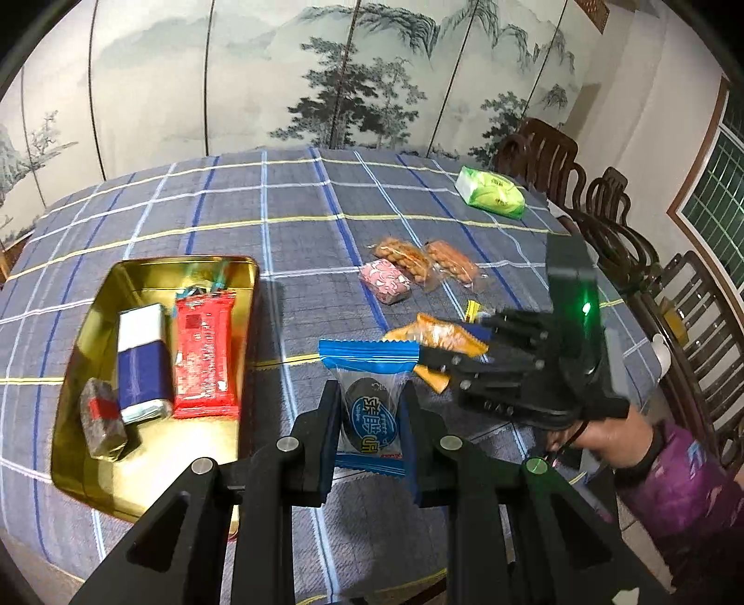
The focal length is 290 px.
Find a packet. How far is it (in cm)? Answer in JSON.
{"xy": [404, 255], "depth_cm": 34.3}
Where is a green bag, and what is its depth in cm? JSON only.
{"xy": [484, 190], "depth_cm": 49.3}
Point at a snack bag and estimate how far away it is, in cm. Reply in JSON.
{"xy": [370, 373], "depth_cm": 11.6}
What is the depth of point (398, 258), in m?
0.348
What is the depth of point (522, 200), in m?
0.514
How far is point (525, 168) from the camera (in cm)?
116.5
